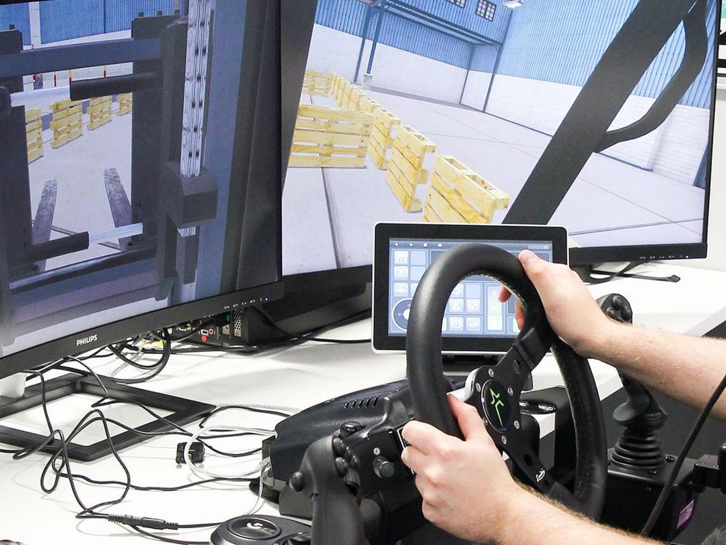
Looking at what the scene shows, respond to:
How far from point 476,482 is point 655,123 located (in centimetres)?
116

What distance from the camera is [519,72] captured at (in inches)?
80.9

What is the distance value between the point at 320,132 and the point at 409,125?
0.16m

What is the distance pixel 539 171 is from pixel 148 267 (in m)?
0.72

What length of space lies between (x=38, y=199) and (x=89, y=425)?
13.0 inches

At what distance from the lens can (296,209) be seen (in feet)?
6.25

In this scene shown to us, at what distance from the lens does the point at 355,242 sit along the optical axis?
1.98 m

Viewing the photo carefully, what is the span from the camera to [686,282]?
2.39 m

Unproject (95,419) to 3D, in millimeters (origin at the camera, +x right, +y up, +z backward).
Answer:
(-349, -194, -1682)

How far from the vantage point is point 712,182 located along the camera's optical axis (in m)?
2.48

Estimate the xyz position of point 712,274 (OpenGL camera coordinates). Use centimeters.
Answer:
(71, 0, -248)

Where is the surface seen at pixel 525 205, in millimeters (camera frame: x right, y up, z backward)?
(272, 112, -2085)

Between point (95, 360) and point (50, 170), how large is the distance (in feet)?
1.71

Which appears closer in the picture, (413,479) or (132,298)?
(413,479)

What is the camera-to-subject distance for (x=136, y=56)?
1589 mm

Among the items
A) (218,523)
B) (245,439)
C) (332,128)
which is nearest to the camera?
(218,523)

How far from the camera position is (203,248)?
5.76 ft

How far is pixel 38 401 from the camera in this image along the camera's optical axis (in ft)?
5.80

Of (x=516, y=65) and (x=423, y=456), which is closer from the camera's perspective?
(x=423, y=456)

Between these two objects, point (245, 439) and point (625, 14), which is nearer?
point (245, 439)

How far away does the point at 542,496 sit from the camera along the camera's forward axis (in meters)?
1.18

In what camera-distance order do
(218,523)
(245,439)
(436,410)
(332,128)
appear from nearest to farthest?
(436,410) → (218,523) → (245,439) → (332,128)

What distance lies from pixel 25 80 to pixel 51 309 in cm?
28
